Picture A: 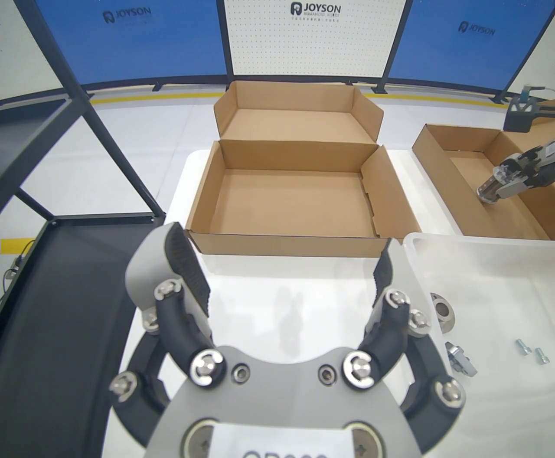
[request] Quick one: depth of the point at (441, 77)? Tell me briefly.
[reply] 170.2 centimeters.
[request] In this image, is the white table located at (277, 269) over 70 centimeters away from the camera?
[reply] nope
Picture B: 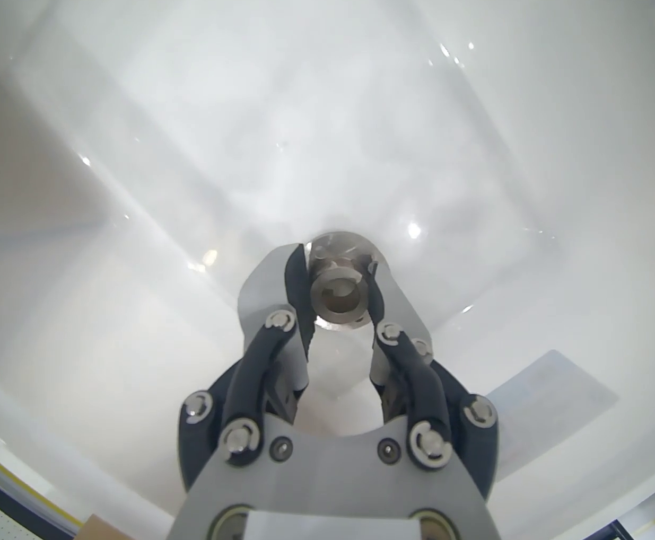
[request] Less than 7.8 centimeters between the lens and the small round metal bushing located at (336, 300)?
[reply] nope
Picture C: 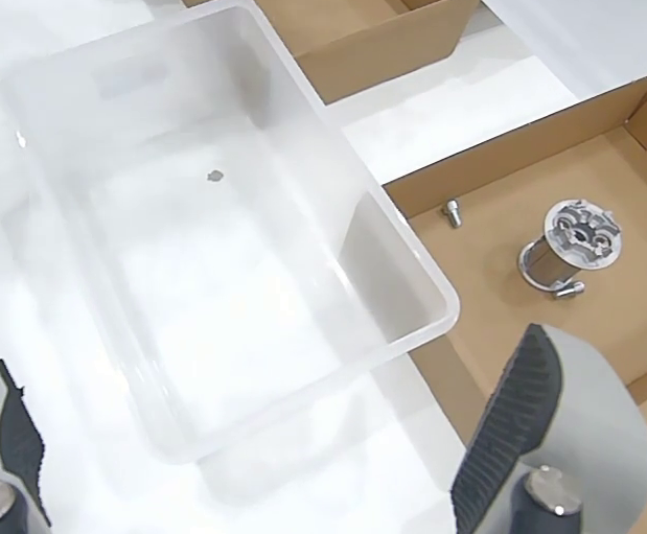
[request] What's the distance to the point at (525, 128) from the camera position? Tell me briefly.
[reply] 42.8 centimeters or so.
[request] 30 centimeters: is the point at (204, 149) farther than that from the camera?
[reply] yep
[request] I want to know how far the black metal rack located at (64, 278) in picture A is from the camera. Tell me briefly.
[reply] Roughly 49.2 centimeters.
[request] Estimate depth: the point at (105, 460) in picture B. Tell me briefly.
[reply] 17.7 centimeters or so.
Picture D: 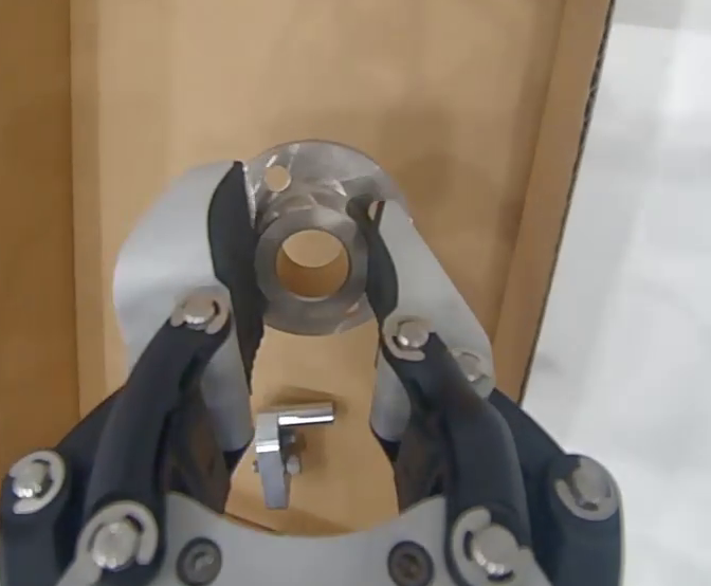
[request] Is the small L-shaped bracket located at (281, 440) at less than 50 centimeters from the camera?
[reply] yep
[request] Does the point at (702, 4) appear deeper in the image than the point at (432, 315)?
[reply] yep
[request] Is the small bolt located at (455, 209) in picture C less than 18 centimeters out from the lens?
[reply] nope
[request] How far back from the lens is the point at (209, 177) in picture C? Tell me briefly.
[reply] Roughly 42.4 centimeters from the viewpoint.
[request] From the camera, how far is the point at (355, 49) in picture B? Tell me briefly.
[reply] Estimated at 11.3 centimeters.
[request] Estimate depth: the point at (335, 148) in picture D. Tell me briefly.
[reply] Close to 13.4 centimeters.
